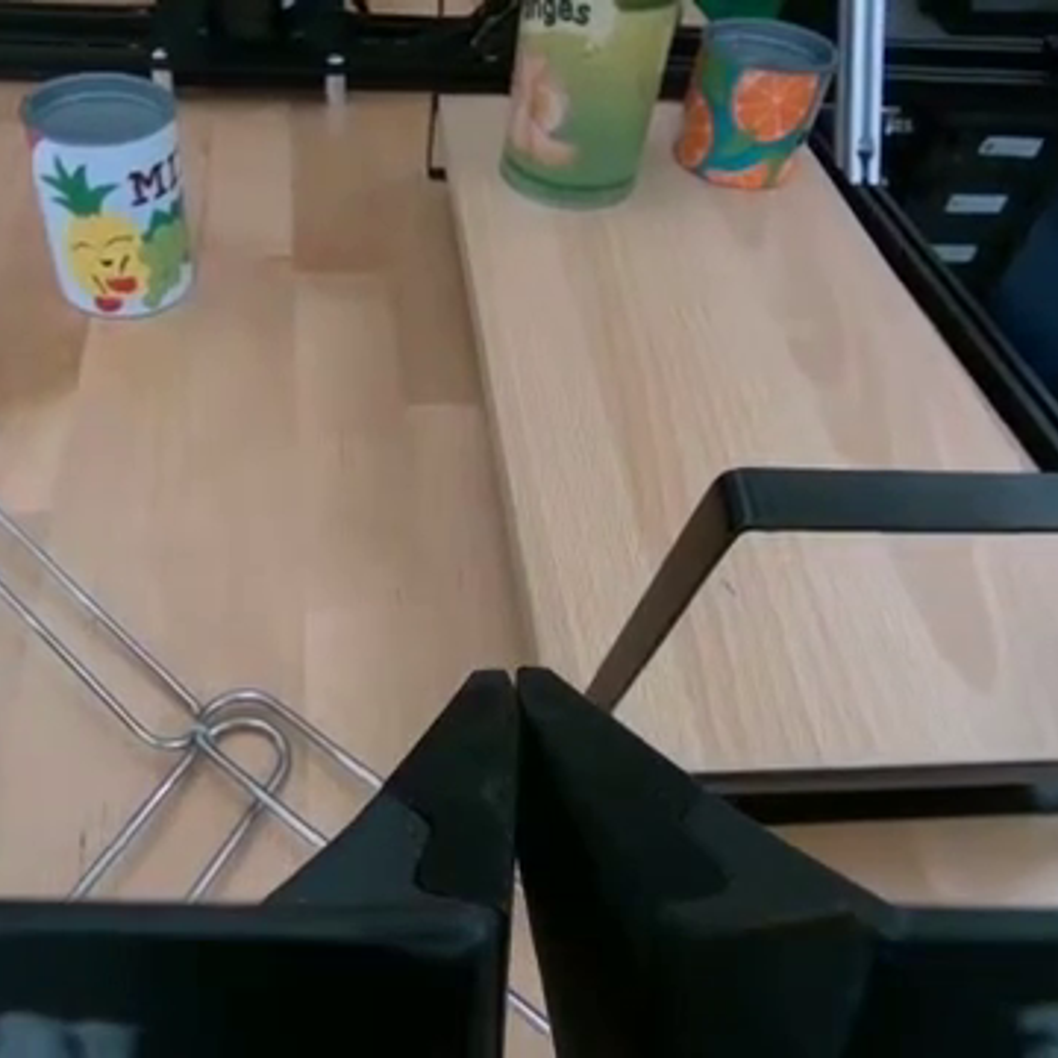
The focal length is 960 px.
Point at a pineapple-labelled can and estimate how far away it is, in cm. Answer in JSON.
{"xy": [98, 116], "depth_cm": 39.6}
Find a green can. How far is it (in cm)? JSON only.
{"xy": [568, 60], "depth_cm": 40.0}
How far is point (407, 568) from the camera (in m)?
0.355
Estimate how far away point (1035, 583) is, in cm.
31.4
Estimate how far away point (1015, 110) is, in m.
0.657
